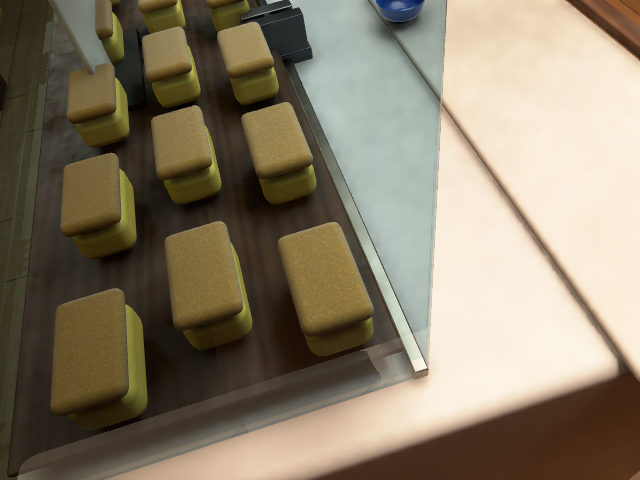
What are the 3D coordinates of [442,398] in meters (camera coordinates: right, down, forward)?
(0.128, 0.165, 0.553)

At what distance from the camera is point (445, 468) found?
645 mm

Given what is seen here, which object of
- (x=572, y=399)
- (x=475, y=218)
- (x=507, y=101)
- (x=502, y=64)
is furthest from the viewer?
(x=502, y=64)

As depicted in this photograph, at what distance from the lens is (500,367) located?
0.56 metres

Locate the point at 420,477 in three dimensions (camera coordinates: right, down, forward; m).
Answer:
(0.122, 0.289, 0.645)

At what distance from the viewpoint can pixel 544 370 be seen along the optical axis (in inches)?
21.90

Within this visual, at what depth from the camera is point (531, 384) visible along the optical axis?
1.805 feet

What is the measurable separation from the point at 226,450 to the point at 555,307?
393 millimetres

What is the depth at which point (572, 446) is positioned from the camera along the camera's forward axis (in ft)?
2.45

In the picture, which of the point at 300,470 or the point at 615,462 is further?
the point at 615,462

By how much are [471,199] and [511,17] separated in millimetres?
426

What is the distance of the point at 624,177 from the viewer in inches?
26.79

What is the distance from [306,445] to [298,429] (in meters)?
0.02

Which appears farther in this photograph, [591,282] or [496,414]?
[591,282]

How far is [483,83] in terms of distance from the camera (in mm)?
835

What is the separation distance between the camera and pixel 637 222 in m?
0.64

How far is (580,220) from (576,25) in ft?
1.42

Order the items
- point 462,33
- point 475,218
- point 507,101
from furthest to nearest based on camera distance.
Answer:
point 462,33
point 507,101
point 475,218

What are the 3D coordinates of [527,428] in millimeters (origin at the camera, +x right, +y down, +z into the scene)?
(238, 217, 610)

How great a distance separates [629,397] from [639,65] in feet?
1.65

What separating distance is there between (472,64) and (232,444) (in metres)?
0.68

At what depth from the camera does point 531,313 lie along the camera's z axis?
0.60m

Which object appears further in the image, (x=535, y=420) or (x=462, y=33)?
(x=462, y=33)
